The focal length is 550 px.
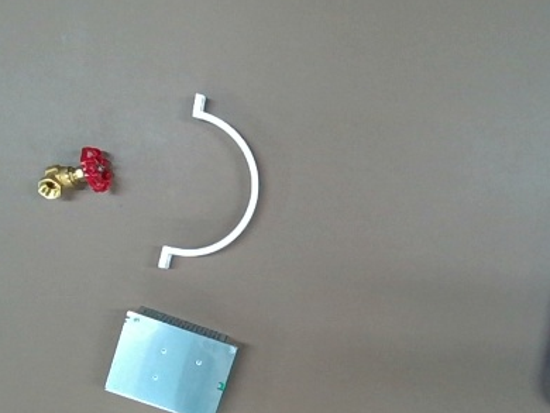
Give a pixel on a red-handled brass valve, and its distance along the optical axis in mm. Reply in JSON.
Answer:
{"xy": [78, 174], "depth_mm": 603}

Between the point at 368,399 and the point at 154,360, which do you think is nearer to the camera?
the point at 154,360

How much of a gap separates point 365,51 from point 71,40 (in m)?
0.33

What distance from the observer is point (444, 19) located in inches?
24.89

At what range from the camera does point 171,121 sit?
0.63 metres

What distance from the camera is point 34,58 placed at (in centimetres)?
63.0

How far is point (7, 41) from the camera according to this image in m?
0.63

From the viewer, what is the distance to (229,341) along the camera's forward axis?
63.7 centimetres

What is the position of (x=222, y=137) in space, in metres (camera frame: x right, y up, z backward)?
(-0.060, 0.077, -0.634)

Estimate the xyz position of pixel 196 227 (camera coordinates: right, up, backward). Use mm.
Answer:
(-91, -25, -636)

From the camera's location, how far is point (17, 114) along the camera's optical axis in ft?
2.07

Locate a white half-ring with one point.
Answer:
[254, 183]

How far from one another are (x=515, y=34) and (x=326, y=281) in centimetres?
34.6

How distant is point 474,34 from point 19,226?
0.56m

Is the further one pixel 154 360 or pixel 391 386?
pixel 391 386

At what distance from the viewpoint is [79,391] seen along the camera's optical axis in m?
0.64

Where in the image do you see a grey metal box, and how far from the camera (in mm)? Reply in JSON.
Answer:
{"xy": [171, 365], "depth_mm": 601}

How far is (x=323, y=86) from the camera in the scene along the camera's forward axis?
633 mm

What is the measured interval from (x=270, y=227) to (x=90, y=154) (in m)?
0.21
